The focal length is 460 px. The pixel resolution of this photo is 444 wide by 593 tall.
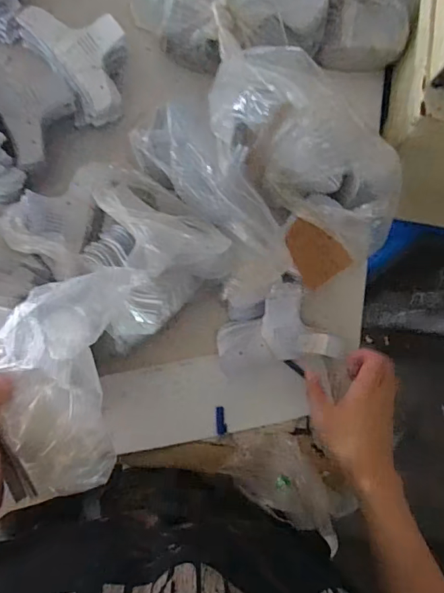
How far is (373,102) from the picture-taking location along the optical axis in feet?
2.183

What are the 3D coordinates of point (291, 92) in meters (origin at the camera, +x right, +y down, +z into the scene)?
(0.069, -0.198, 0.457)

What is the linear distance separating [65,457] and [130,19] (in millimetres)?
587

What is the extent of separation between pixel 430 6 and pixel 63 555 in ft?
2.246

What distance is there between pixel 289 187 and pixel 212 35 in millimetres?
212

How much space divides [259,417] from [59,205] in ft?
1.373

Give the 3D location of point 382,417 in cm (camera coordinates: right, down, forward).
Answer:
(17.7, 13.3, 48.5)

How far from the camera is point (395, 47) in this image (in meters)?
0.612

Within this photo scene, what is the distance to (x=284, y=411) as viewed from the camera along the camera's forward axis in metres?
0.708

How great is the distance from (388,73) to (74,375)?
0.631m

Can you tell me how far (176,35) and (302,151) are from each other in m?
0.248

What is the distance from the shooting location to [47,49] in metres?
0.575

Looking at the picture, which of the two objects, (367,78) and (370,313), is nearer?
(367,78)

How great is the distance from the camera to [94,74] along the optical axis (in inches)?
22.41

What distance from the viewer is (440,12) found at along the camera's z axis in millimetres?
528

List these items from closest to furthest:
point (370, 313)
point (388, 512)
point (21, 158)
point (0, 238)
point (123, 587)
point (123, 587) < point (388, 512) < point (0, 238) < point (21, 158) < point (370, 313)

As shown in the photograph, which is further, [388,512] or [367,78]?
[367,78]

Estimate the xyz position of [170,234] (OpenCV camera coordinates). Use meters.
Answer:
(-0.052, -0.063, 0.480)

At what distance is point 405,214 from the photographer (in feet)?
3.402

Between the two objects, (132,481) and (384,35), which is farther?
(384,35)

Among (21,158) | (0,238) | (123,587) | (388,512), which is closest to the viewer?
(123,587)

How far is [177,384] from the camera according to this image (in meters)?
0.582

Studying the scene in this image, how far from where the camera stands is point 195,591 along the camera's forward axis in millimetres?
266
